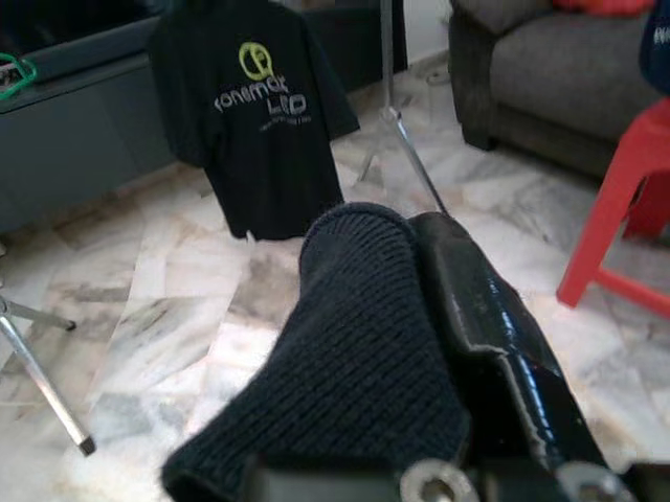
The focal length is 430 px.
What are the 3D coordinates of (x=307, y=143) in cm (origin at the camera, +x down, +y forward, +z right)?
(-21.9, 95.0, -6.3)

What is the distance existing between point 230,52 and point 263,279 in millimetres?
618

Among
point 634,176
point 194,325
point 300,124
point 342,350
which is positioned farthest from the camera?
point 194,325

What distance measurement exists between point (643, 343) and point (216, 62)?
1.071 m

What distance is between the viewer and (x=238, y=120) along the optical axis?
3.166ft

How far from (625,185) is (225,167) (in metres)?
0.874

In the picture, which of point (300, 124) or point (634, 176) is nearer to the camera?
point (634, 176)

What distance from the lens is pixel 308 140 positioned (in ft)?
3.093

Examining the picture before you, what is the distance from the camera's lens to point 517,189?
1.347 meters

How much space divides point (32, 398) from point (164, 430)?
40.9 centimetres

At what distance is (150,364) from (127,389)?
0.252ft

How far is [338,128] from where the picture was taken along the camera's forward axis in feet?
3.008

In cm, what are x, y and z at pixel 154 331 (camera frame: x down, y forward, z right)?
(24.7, 115.7, -49.8)

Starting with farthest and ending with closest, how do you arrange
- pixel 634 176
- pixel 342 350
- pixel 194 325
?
pixel 194 325 > pixel 634 176 > pixel 342 350

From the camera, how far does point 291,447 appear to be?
6.8cm

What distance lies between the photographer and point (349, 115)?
0.898 metres

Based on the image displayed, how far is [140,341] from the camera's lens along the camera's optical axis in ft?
3.724

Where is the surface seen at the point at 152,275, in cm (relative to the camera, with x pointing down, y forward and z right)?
(11.0, 135.5, -58.9)

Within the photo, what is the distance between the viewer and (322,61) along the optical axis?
2.772 ft

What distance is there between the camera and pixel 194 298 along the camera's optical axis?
1226 mm

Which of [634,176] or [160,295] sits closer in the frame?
[634,176]

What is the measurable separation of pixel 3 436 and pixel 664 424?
1.398 m

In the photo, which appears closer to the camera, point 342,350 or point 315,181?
point 342,350
